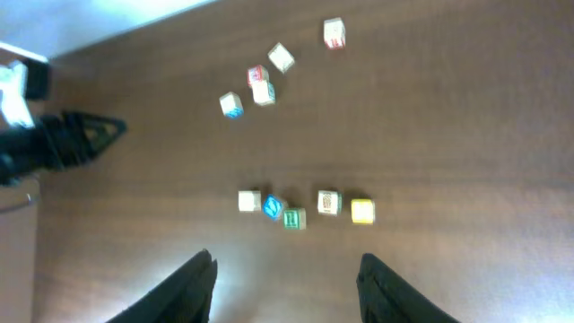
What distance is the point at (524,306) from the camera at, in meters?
0.372 m.

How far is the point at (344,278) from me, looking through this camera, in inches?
18.4 in.

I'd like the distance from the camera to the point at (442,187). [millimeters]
422 mm.

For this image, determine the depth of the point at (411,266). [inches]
16.9 in.

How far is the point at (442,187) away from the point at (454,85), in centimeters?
15.3 cm.

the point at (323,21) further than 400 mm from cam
Yes.

